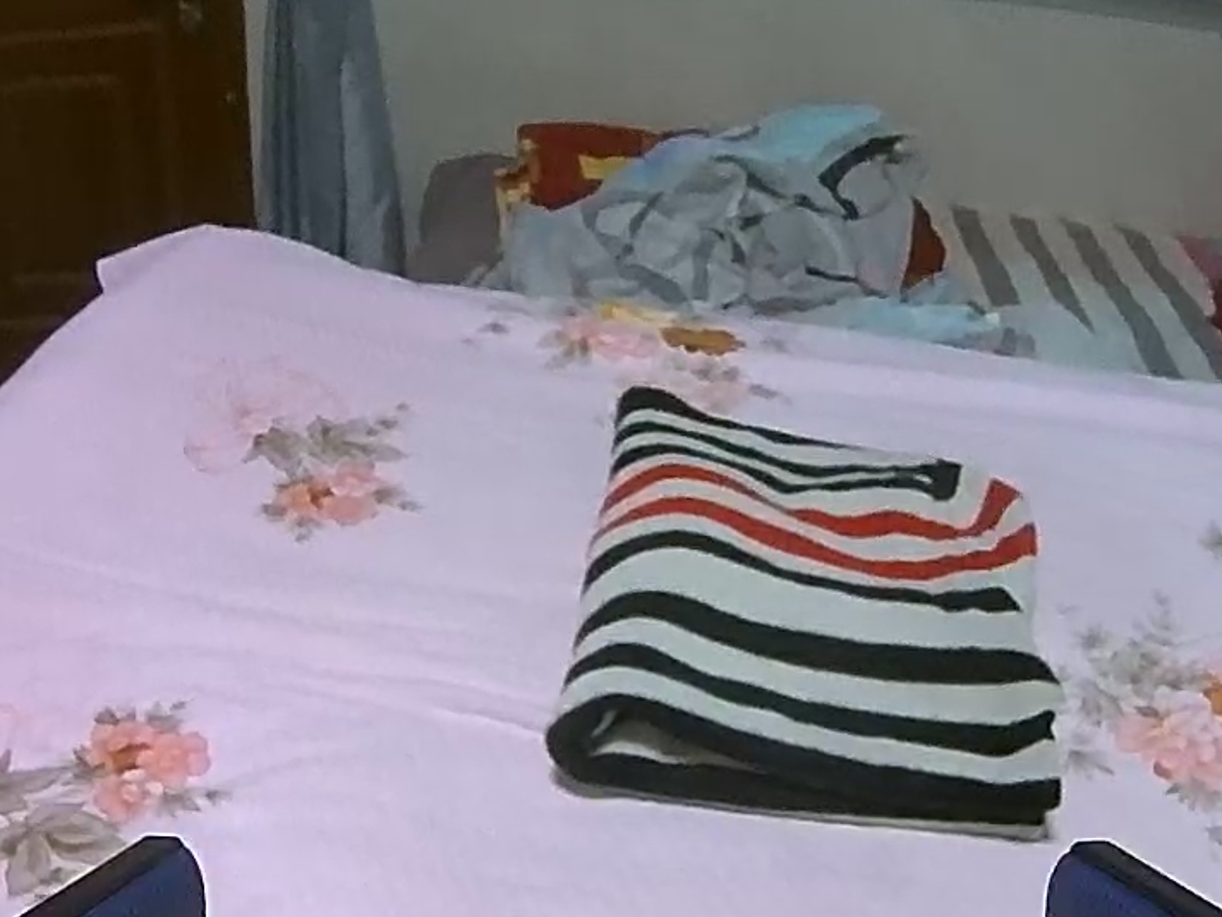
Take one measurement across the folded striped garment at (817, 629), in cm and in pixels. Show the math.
True size ≈ 21.9 cm
Endpoints: (582, 581), (1058, 680)
Size in the image = √((1058 - 582)² + (680 - 581)²) = 486 px
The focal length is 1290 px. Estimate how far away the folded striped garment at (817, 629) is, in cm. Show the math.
Distance from the camera = focal length × true size / size in the image = 1290 × 21.9 / 486 = 58.1 cm
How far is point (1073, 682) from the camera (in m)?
0.622
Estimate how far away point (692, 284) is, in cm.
161.6
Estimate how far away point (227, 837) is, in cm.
48.7
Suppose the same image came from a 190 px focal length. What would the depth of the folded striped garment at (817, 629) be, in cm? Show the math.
Distance from the camera = focal length × true size / size in the image = 190 × 21.9 / 486 = 8.6 cm
